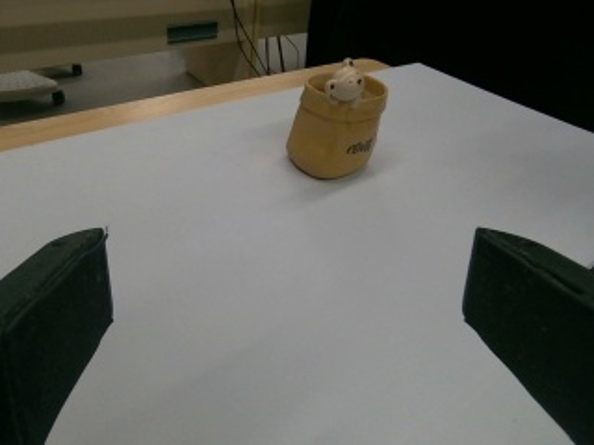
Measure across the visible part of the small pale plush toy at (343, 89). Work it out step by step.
Real size ≈ 2.9 cm
Endpoints: (335, 101), (359, 70)
Apparent size = √((359 − 335)² + (101 − 70)²) = 39 px
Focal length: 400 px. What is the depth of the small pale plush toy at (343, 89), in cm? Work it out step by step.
Distance from the camera = focal length × real size ÷ apparent size = 400 × 2.9 ÷ 39 = 29.7 cm
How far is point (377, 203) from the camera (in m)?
0.360
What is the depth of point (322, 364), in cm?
23.4
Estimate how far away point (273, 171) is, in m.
0.389
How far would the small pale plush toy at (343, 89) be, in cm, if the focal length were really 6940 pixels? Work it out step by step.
Distance from the camera = focal length × real size ÷ apparent size = 6940 × 2.9 ÷ 39 = 516.1 cm
